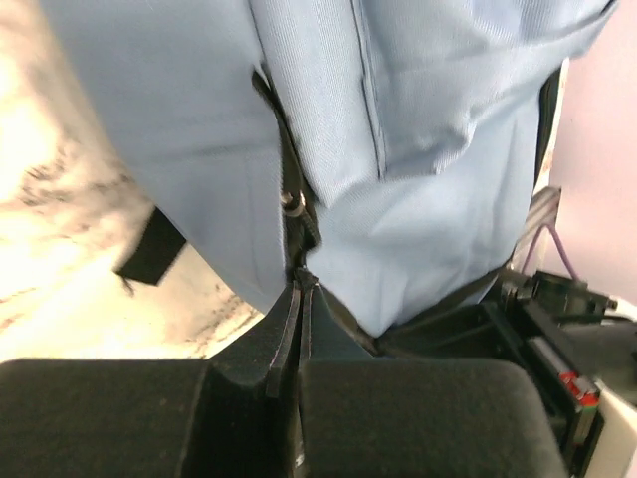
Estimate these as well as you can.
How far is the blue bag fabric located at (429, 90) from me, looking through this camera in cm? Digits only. 14.3
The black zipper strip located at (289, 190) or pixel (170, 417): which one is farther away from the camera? black zipper strip located at (289, 190)
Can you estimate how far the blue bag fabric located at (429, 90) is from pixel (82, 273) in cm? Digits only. 17.2
